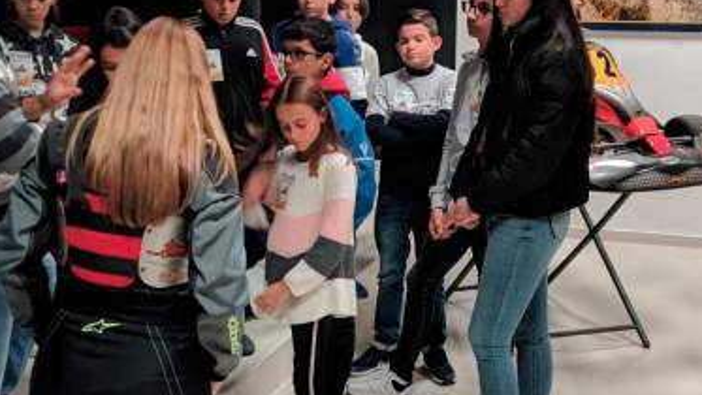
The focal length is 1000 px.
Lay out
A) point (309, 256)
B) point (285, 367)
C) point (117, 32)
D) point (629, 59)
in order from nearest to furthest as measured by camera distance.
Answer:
point (309, 256) → point (117, 32) → point (285, 367) → point (629, 59)

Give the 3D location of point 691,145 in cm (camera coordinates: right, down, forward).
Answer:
(132, -20, 386)

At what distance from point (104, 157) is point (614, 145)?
8.75 feet

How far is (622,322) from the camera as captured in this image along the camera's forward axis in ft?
13.8

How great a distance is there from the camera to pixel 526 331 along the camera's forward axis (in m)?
2.76

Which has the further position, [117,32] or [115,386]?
[117,32]

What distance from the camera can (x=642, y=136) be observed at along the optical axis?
383 centimetres

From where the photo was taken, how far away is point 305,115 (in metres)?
2.46

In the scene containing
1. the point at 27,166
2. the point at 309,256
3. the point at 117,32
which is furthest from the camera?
the point at 117,32

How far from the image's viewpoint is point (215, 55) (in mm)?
3149

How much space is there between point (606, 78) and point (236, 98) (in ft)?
6.05

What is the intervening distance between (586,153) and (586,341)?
1.67 meters

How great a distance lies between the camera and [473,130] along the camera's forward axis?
269 cm

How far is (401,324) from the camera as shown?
11.8ft

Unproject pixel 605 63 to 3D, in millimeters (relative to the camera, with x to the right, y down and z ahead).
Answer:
(1119, -592, 4358)

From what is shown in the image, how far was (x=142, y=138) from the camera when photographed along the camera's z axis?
1650mm

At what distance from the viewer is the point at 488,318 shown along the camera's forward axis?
2.58m

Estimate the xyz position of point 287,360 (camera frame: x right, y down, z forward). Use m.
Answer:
(-0.22, 0.57, 3.61)

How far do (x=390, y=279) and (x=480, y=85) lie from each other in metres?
0.95

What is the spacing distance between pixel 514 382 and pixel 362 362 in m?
1.00

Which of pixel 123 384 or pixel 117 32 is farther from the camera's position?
pixel 117 32

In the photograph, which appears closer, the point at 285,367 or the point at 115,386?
the point at 115,386

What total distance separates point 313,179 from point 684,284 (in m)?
2.79
